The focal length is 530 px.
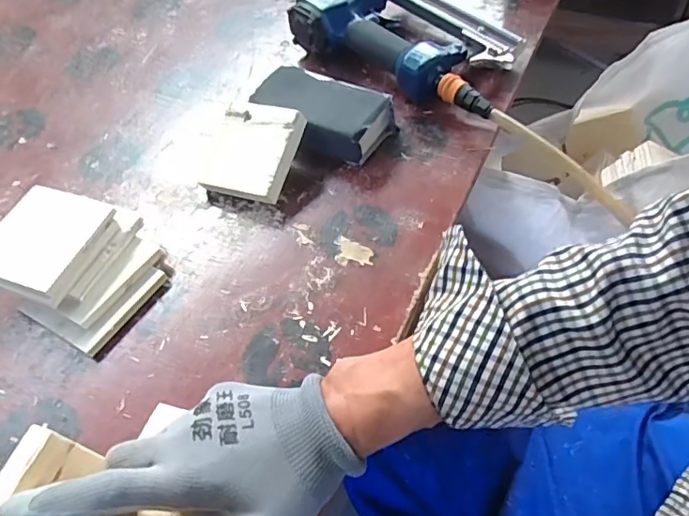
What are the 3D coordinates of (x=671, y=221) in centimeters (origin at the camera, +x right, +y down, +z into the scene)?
(18.0, -2.0, 27.9)

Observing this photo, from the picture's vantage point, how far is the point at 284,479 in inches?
11.54

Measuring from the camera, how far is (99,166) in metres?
0.575

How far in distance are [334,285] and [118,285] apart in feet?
0.597

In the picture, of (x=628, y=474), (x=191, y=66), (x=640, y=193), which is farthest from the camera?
(x=191, y=66)

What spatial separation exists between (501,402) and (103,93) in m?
0.572

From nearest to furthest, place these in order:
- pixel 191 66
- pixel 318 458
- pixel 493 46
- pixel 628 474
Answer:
1. pixel 318 458
2. pixel 628 474
3. pixel 493 46
4. pixel 191 66

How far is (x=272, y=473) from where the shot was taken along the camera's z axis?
293mm

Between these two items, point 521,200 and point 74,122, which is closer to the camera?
point 521,200

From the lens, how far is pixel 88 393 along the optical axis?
0.424 metres

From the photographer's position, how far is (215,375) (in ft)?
1.370

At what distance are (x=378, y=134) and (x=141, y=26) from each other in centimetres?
37.9

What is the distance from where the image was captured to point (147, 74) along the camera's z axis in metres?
0.655

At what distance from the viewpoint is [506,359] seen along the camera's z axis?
286 millimetres

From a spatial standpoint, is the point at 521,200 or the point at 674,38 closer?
the point at 521,200

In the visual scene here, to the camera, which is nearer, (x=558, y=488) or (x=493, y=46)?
(x=558, y=488)

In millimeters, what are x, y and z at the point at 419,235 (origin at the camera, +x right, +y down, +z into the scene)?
(68, -19, 471)

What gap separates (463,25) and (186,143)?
0.327 m

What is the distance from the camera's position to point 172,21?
2.339 feet

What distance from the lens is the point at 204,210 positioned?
0.520 m

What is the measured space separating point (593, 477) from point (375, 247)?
10.88 inches

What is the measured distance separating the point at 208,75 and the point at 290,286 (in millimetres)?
328

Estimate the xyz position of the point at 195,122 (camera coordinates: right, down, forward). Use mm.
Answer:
(-160, -147, 604)
